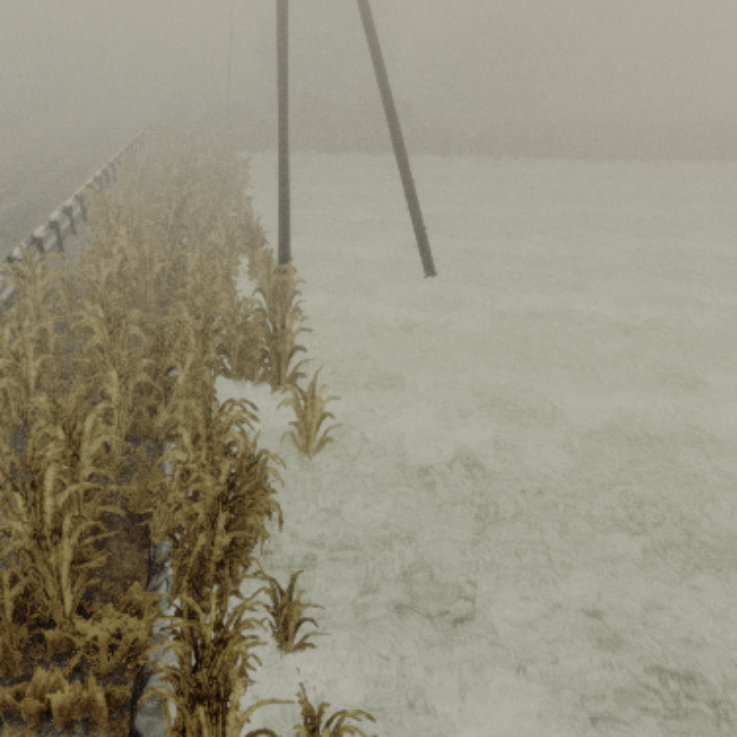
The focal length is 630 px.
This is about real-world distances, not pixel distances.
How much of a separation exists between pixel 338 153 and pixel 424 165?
6336 millimetres

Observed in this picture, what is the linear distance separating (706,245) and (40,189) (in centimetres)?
2457

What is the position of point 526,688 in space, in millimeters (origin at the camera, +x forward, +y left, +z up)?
(5988, -1445, -2998)

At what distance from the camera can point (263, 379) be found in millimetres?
10743

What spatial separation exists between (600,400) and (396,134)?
25.2 feet

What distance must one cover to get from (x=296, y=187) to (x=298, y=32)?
28518mm

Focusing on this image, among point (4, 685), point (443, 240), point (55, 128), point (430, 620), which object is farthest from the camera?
point (55, 128)

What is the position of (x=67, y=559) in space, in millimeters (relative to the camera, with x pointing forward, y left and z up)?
(5287, 2684, -1702)

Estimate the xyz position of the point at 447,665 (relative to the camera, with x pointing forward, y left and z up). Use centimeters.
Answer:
(614, -74, -289)

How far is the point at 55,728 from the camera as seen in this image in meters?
4.68

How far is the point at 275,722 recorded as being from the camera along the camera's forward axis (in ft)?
17.7

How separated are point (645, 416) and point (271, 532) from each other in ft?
22.3

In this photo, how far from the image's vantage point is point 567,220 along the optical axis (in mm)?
24693

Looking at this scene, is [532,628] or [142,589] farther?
[532,628]

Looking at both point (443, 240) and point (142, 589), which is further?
point (443, 240)

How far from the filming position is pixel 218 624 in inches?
180

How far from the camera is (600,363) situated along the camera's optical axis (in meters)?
12.9

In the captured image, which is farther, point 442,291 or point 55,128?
point 55,128

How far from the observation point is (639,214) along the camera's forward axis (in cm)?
2544

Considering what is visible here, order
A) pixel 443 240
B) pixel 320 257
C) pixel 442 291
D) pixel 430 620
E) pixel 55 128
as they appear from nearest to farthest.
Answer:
pixel 430 620, pixel 442 291, pixel 320 257, pixel 443 240, pixel 55 128

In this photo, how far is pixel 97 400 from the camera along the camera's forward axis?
8.62 meters
